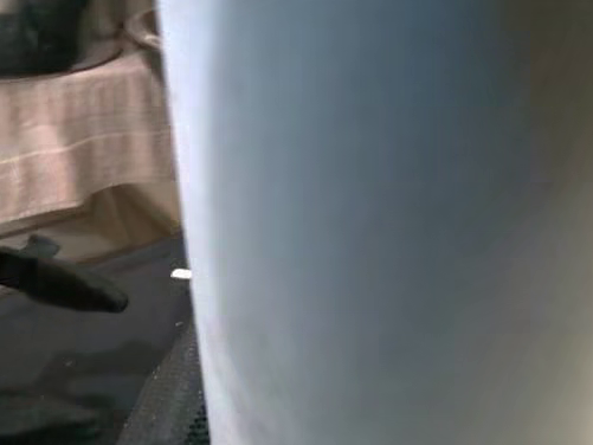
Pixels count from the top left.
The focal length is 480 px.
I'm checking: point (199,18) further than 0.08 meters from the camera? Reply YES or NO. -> NO.
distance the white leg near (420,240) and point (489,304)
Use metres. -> 0.010 meters.
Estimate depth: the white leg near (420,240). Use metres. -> 0.048 meters.
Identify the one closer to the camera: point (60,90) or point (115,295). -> Point (115,295).
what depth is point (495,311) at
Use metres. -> 0.050 meters.
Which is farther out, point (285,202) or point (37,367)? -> Point (37,367).
